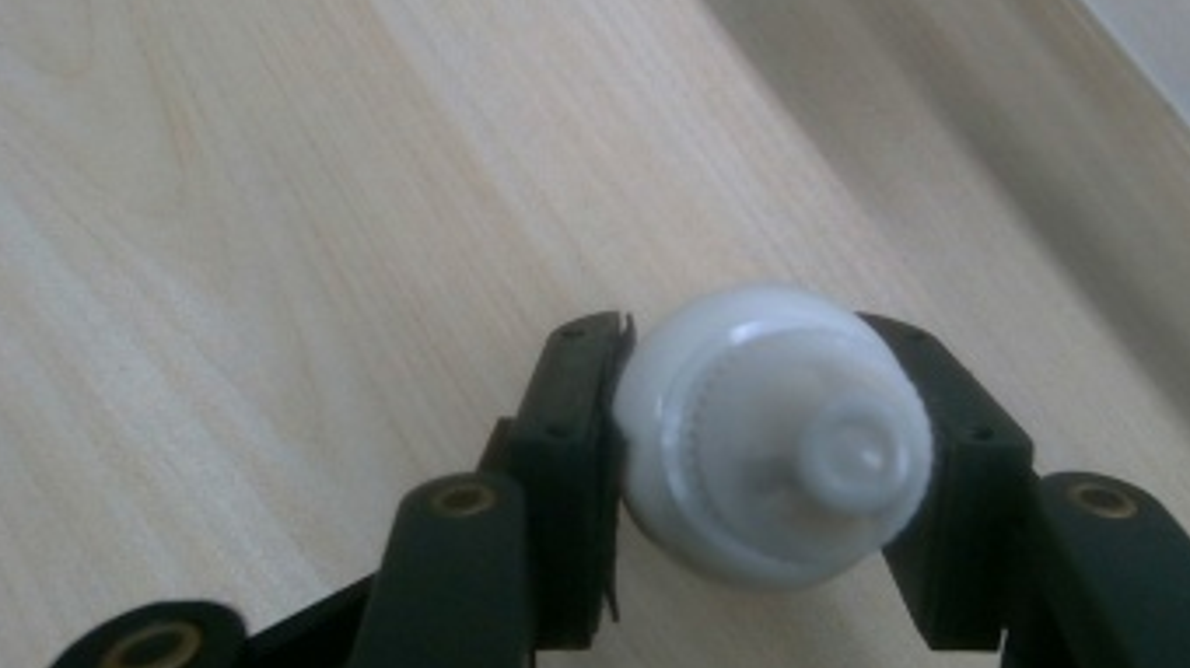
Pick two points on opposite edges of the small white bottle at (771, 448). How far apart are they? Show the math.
Physical size ≈ 3.0 cm
Edges: (682, 313), (849, 564)
Size in the image = √((849 - 682)² + (564 - 313)²) = 301 px
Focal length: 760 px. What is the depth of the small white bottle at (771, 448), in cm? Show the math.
Depth = focal length · physical size / size in the image = 760 · 3.0 / 301 = 7.6 cm
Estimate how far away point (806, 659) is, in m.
0.123
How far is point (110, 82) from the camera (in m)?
0.130
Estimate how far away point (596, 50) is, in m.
0.134
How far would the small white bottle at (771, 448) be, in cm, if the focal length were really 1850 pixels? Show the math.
Depth = focal length · physical size / size in the image = 1850 · 3.0 / 301 = 18.4 cm
